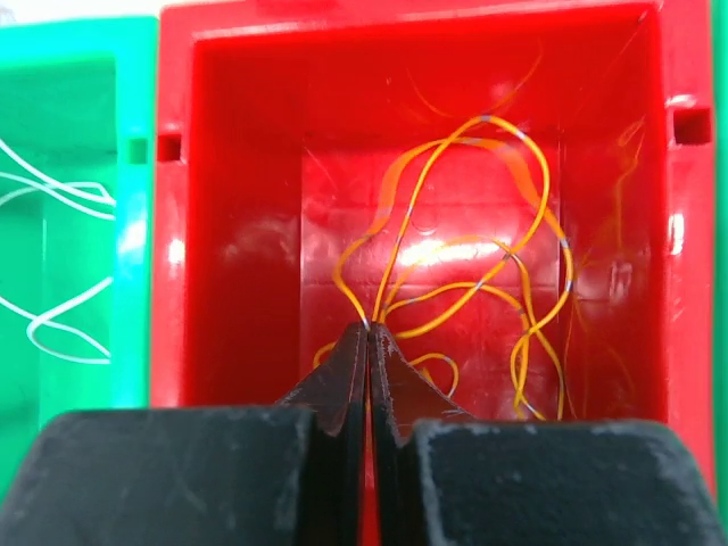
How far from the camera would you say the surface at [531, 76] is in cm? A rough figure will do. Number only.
12

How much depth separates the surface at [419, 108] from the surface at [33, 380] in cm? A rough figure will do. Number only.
6

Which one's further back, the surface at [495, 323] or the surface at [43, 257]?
surface at [43, 257]

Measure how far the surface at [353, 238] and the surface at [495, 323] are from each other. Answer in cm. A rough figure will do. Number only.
6

